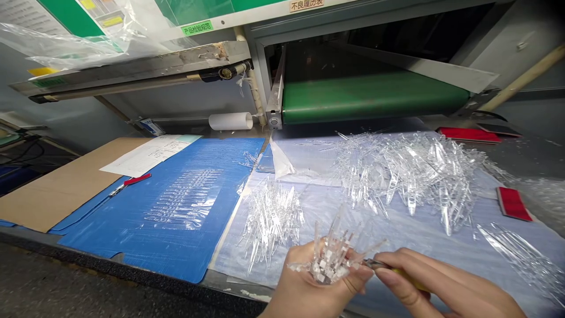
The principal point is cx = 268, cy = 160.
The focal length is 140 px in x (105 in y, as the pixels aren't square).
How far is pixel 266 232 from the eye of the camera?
239 mm

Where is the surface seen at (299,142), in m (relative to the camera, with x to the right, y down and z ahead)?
(0.104, -0.078, 0.464)

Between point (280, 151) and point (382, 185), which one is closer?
point (382, 185)

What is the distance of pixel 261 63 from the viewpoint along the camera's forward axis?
45.8cm

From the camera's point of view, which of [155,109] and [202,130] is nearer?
[202,130]

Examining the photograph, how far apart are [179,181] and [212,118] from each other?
0.352 meters

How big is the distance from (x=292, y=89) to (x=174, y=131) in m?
0.597

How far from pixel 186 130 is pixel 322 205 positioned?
0.710 m

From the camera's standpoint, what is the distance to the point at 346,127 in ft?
1.648

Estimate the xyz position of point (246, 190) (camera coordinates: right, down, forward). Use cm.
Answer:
(-5.5, 9.8, 34.3)

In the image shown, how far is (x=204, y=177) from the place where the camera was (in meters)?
0.401

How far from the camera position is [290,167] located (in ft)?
1.189

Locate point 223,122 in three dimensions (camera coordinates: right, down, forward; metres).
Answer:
(-0.183, -0.202, 0.560)

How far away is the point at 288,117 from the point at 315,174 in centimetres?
22.2

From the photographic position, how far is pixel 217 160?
0.457 m

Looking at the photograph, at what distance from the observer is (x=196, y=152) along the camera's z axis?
514 millimetres

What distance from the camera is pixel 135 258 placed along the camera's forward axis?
260 mm

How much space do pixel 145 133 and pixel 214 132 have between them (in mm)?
566

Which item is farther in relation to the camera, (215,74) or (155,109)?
(155,109)

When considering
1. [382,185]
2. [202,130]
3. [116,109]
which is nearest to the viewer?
[382,185]

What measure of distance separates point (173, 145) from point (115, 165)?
21.1 cm

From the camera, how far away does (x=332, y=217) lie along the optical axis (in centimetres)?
26.1

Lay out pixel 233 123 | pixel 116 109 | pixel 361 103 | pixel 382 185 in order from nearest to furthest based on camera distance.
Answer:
pixel 382 185, pixel 361 103, pixel 233 123, pixel 116 109
